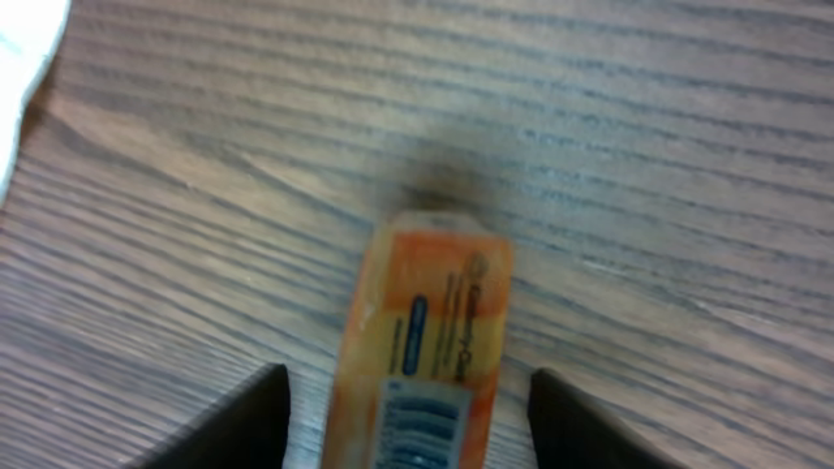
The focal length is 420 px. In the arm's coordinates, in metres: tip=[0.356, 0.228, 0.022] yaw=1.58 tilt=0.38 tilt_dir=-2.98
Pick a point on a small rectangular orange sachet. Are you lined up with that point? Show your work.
Small rectangular orange sachet: at (415, 384)
Going straight down, the gripper lands at: (412, 387)
Error right in the picture ≈ 0.002 m
Error up in the picture ≈ 0.011 m
Picture right, in the arm's axes = (cos(yaw), sin(yaw)) = (cos(1.58), sin(1.58)) = (-0.009, 1.000)
Picture up, in the arm's axes = (-sin(yaw), cos(yaw)) = (-1.000, -0.009)
Move = error right × picture right + error up × picture up = 0.002 × (-0.009, 1.000) + 0.011 × (-1.000, -0.009) = (-0.011, 0.002) m
Goal = tip + move = (0.356, 0.228) + (-0.011, 0.002) = (0.345, 0.230) m
Length of the move = √((-0.011)² + 0.002²) = 0.011 m
Lined up (within 0.02 m)? 0.011 < 0.02, so yes
